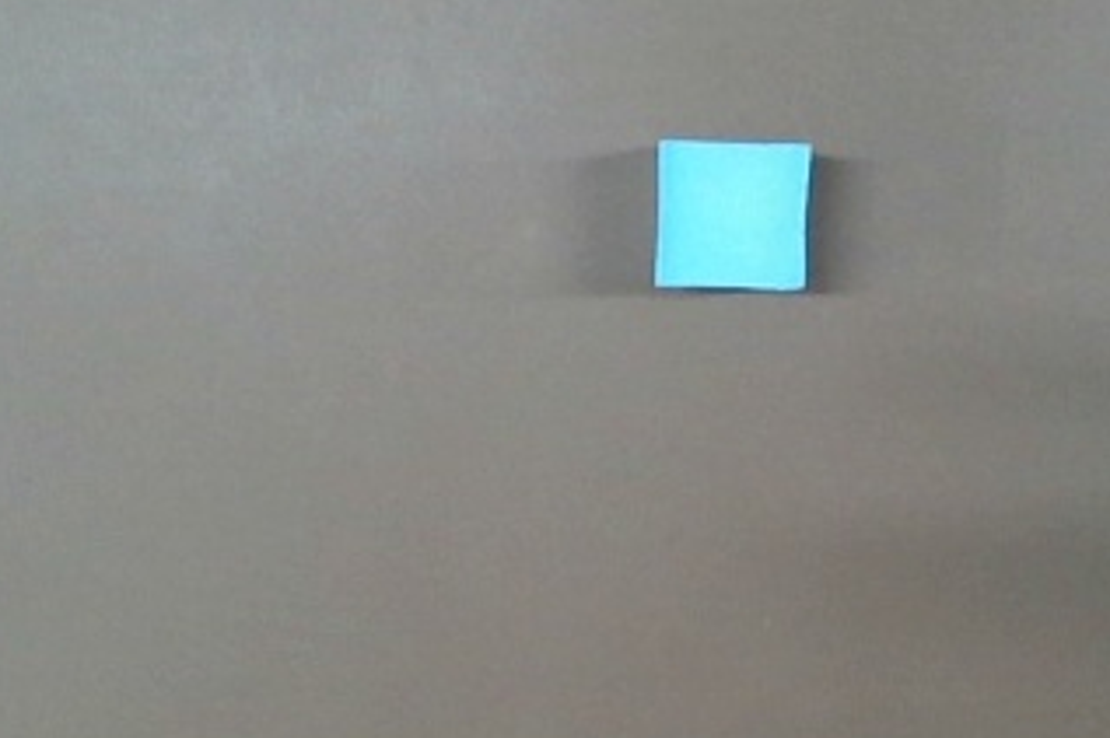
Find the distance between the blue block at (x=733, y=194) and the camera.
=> The camera is 21.6 in from the blue block at (x=733, y=194).
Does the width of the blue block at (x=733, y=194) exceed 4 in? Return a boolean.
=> false
